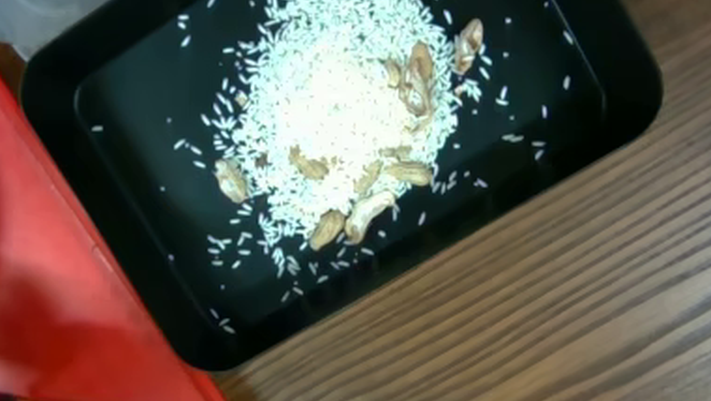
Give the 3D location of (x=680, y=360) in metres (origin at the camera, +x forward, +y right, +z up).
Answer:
(0.344, 0.179, -0.089)

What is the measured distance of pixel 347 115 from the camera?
1.081 ft

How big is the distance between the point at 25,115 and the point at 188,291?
0.125 metres

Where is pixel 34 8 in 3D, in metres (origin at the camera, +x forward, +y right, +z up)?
(0.276, -0.149, 0.089)

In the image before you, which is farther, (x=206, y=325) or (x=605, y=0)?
(x=206, y=325)

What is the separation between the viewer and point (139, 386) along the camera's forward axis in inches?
13.46

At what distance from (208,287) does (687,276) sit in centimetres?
26.4

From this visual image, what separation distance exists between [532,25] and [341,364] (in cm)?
21.0

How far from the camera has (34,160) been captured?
334 millimetres

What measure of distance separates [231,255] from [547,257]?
6.88 inches

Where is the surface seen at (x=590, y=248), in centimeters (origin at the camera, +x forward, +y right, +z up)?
(34.0, 12.7, -2.7)

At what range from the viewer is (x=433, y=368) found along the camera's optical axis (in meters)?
0.345

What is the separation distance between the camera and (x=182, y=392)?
342 millimetres

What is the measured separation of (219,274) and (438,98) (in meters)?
0.153

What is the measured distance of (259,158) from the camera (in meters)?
0.332

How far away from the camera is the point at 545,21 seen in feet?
1.083

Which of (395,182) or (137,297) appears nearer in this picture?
(137,297)

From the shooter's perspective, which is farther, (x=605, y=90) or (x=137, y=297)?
(x=605, y=90)

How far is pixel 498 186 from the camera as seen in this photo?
33.5 cm

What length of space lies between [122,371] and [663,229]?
31.4 centimetres

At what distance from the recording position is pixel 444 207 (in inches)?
13.18
